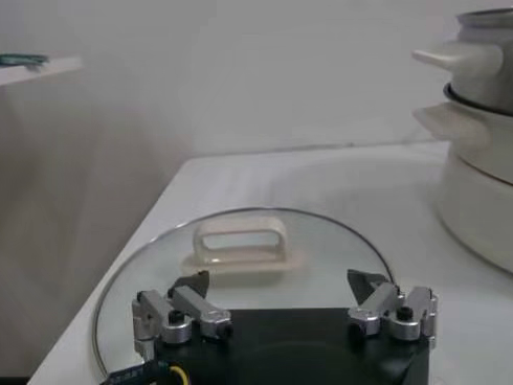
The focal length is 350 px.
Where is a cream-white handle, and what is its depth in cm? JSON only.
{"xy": [471, 59], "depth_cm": 27.2}
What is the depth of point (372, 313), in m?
0.15
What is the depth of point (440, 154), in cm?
59.1
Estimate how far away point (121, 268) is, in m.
0.38
